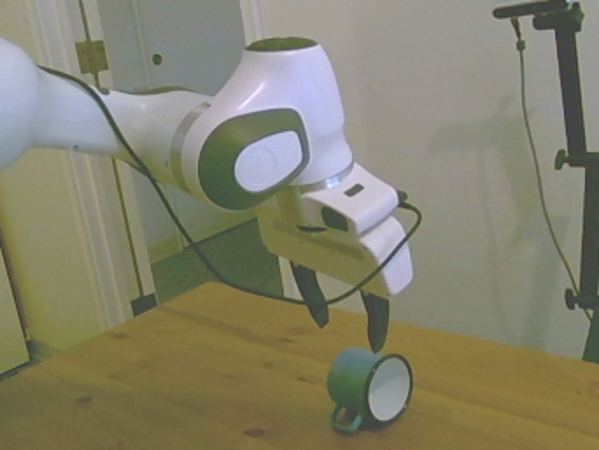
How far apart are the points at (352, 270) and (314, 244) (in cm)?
5.5
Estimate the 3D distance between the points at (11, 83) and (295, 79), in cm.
24.2
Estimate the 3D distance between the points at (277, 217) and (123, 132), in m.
0.200
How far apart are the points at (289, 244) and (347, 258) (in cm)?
9.2
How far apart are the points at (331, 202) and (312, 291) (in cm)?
17.4
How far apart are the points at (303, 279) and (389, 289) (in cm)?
15.1
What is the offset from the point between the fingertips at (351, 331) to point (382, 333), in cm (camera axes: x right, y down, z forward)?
3.2, -0.6, -4.4
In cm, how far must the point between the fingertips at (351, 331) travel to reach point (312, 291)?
6.4
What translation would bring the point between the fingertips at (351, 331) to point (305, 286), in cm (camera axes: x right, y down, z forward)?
-5.2, -5.2, 0.3
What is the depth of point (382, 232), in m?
0.658
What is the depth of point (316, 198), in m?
0.661
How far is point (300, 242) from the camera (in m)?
0.750
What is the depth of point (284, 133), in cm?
59.8
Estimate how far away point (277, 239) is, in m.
0.781
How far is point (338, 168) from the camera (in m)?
0.664
